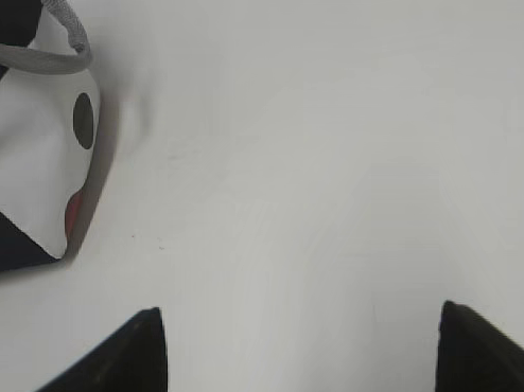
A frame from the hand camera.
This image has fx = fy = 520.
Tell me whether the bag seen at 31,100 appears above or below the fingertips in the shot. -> above
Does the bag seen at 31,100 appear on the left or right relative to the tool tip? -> left
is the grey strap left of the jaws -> yep
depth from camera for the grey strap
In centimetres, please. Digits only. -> 34.9
